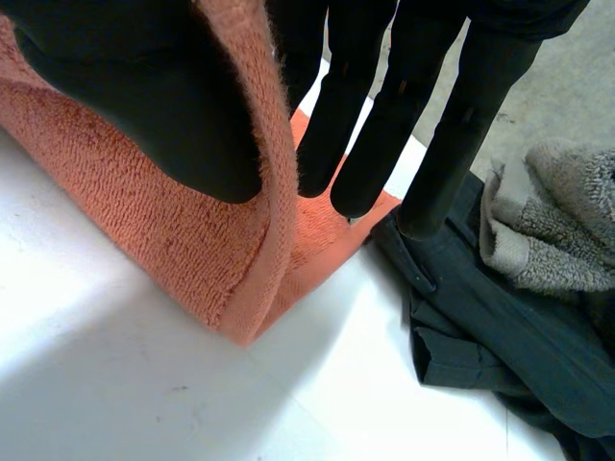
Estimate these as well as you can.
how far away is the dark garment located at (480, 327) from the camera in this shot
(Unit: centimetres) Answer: ~21.7 centimetres.
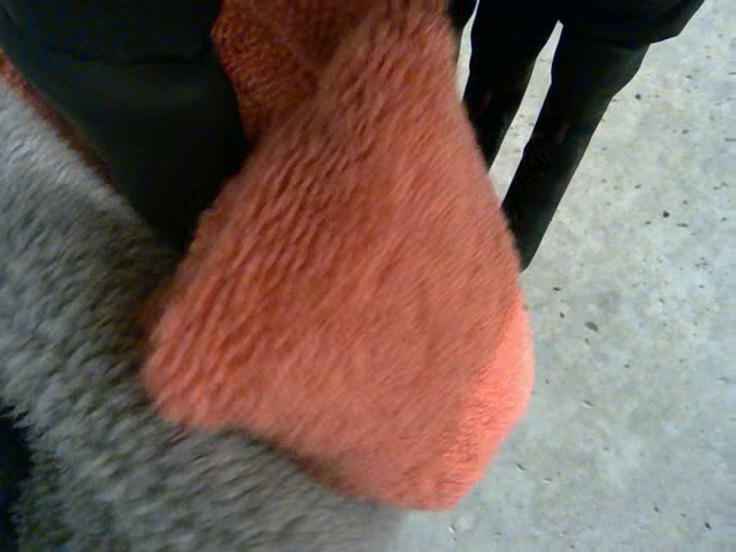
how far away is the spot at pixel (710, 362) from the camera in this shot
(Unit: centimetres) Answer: ~46.2 centimetres.
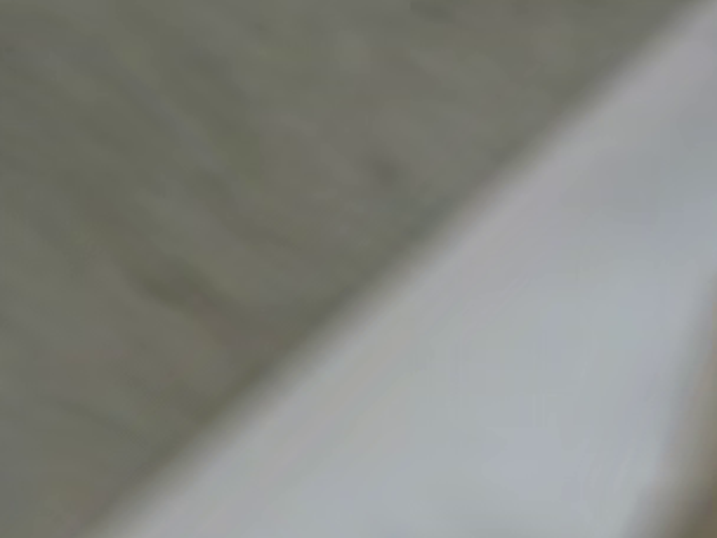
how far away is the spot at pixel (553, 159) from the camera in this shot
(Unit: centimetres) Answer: ~75.1 centimetres.
